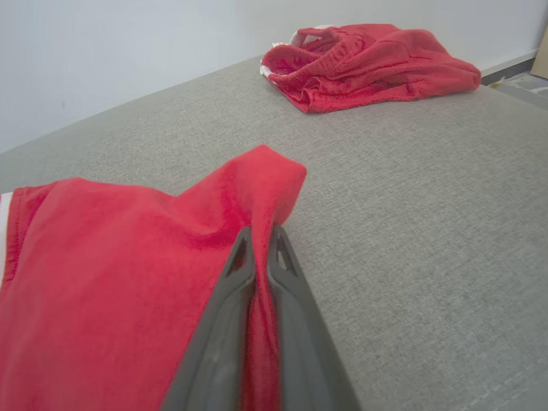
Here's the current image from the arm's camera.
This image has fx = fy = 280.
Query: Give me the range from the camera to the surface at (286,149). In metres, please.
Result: ~0.221 m
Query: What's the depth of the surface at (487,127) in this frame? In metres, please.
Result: ~0.213 m
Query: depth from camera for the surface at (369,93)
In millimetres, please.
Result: ~258 mm
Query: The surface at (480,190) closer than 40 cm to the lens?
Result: Yes
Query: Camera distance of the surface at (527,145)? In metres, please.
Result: ~0.195 m
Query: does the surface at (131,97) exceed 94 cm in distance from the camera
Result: No
